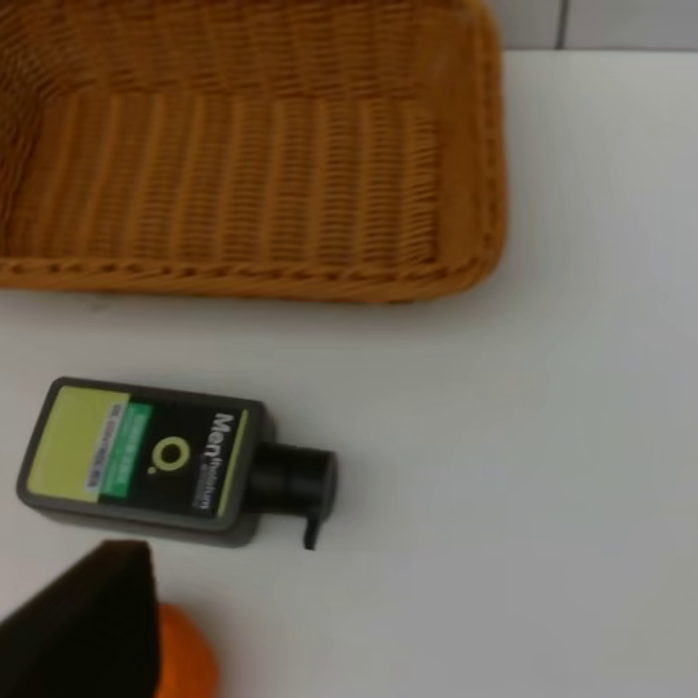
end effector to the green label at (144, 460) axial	0.24m
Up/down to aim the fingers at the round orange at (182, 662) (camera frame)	down
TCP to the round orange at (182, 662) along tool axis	0.19m
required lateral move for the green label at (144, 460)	left
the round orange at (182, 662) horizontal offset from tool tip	left 0.10m
